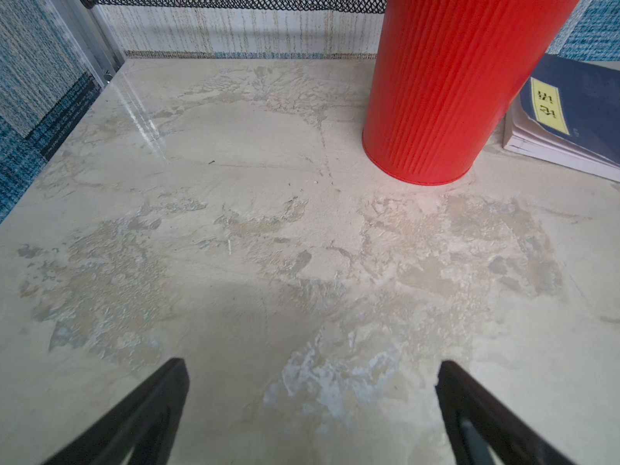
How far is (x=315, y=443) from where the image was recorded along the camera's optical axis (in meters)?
0.130

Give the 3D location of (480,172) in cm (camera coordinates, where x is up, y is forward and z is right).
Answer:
(4.8, 21.8, 14.7)

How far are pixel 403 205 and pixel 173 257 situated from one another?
0.174m

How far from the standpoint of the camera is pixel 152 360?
15.2 cm

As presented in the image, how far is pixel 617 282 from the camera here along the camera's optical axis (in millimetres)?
167

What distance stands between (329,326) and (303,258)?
0.046 meters

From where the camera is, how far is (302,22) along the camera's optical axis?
330 millimetres

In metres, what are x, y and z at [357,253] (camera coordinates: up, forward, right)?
(-0.014, 0.183, 0.033)

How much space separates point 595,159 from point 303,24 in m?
0.340

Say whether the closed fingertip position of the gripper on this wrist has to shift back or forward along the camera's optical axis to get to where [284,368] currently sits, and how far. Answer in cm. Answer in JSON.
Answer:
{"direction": "forward", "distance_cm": 5.1}

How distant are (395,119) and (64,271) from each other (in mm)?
257

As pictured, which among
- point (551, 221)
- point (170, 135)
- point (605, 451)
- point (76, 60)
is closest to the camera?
point (605, 451)

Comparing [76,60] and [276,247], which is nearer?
[276,247]

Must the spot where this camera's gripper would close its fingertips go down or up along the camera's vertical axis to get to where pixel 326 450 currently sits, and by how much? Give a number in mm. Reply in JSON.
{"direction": "down", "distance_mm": 51}

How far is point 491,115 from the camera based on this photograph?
174 mm

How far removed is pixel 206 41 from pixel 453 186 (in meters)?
0.358

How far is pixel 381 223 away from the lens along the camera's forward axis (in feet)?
0.640

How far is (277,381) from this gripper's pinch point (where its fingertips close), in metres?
0.059

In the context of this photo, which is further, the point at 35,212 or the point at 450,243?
the point at 35,212

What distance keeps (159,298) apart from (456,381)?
0.168 metres

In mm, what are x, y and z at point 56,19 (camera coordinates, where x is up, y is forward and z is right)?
(231, 299, -292)

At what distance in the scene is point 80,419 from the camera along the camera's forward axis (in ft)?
0.454

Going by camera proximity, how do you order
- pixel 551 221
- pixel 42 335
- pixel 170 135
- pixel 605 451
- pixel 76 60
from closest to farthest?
pixel 605 451 → pixel 42 335 → pixel 551 221 → pixel 170 135 → pixel 76 60

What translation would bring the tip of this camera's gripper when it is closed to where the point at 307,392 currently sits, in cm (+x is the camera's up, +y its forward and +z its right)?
(-3.2, 4.5, -0.3)

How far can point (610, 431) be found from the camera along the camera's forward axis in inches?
5.08

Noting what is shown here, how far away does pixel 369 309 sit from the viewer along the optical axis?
0.163 m
